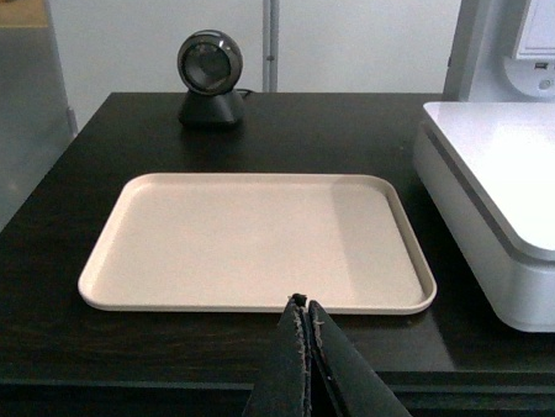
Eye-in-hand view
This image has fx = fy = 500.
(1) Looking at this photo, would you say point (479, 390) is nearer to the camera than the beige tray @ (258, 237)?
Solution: Yes.
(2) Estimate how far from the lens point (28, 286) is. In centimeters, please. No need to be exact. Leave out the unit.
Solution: 43
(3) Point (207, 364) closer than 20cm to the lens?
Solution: No.
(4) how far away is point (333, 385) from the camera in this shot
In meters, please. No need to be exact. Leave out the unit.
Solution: 0.08
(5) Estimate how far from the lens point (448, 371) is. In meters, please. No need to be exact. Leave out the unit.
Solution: 0.36
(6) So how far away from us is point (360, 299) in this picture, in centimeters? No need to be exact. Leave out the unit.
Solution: 42
